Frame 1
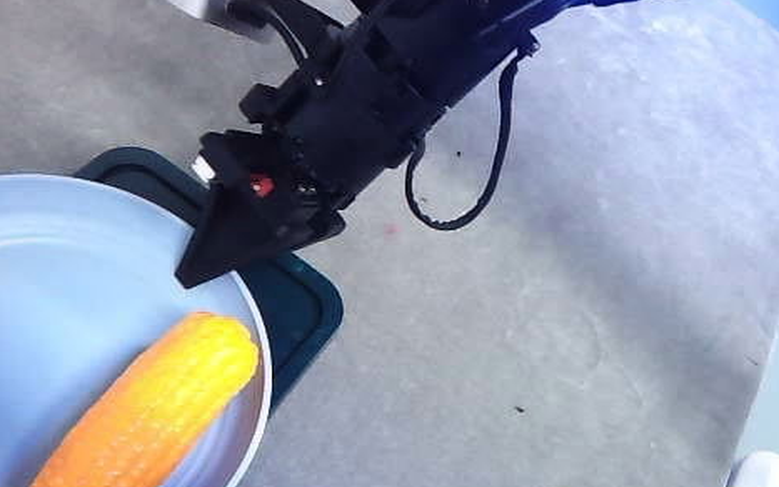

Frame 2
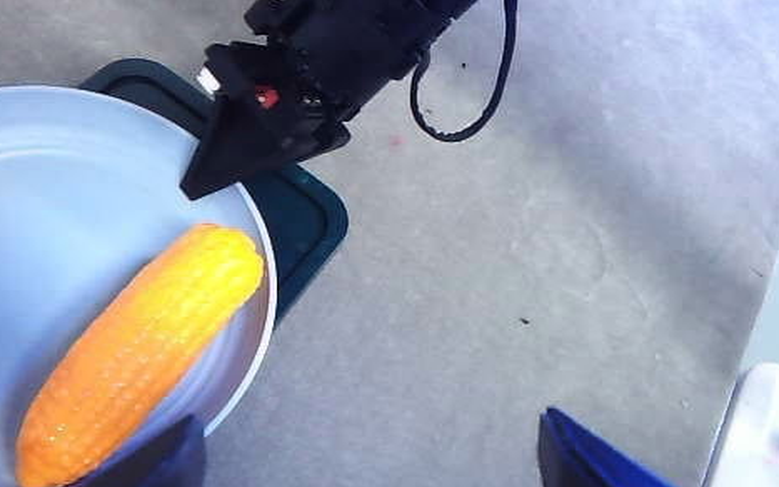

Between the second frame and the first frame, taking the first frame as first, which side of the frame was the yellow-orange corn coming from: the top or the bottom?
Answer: the bottom
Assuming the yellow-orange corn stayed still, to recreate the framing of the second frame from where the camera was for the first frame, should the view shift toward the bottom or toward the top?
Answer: toward the bottom
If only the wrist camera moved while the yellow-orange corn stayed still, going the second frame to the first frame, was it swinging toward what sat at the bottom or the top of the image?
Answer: the top
